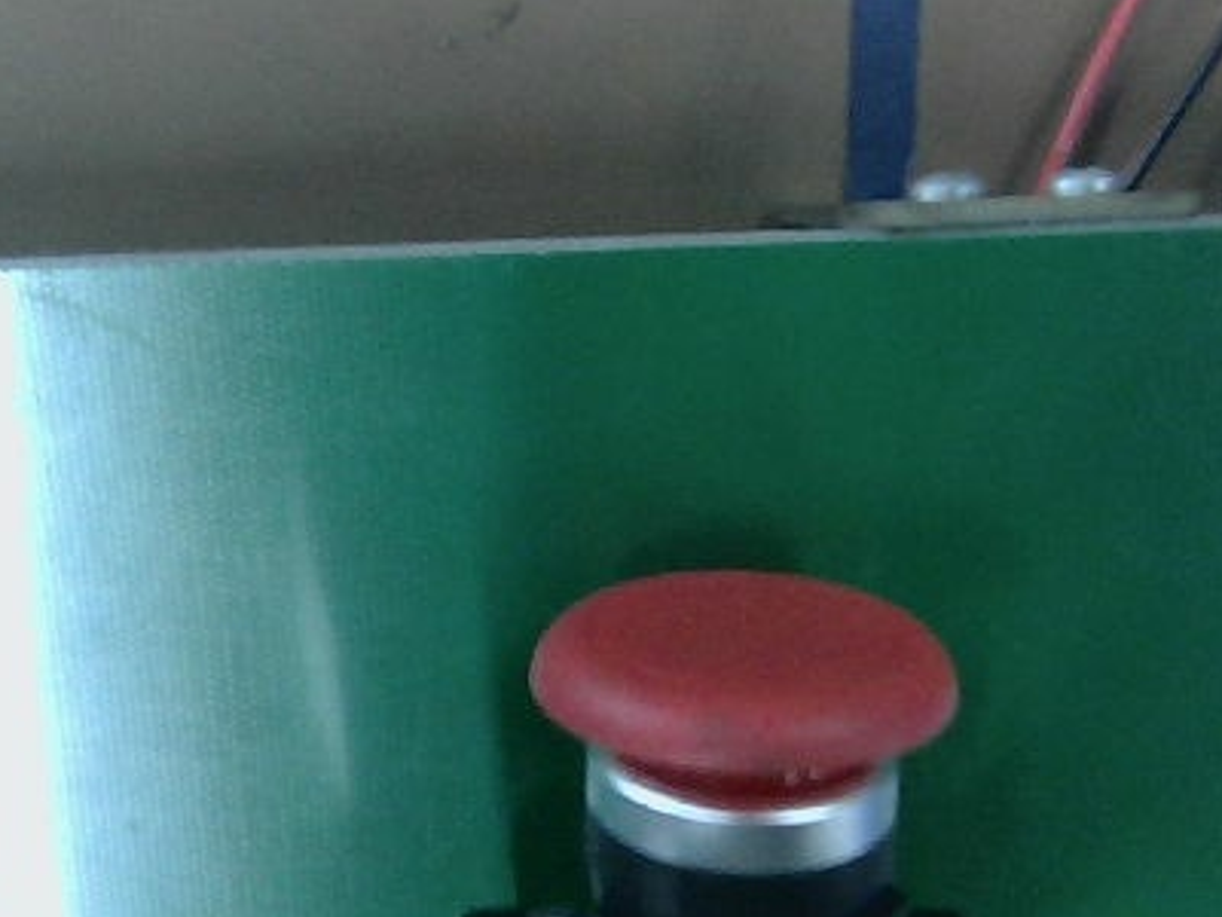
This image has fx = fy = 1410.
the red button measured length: 4 centimeters
